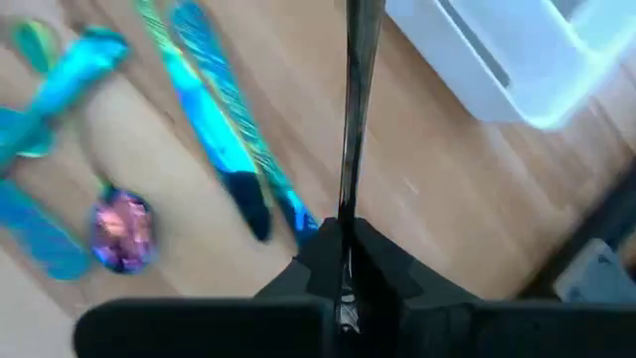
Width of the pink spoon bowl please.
3.0 centimetres
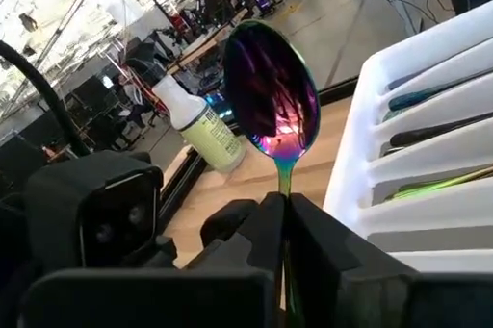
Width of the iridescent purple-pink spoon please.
3.0 centimetres
